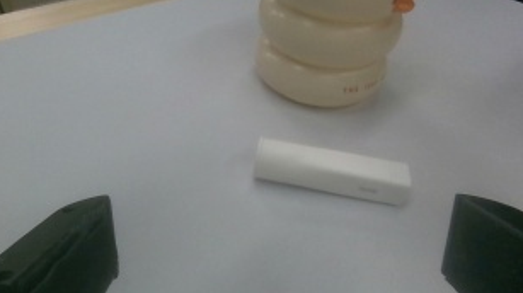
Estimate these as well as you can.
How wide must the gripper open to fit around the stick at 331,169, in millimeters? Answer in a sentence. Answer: The physical width of the stick at 331,169 comes out to 25 millimeters.
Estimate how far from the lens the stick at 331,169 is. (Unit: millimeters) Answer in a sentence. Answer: From the lens, the stick at 331,169 is about 209 millimeters away.
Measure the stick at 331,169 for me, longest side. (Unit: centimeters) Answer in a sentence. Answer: Tip to tip, the stick at 331,169 measures about 8.8 centimeters.
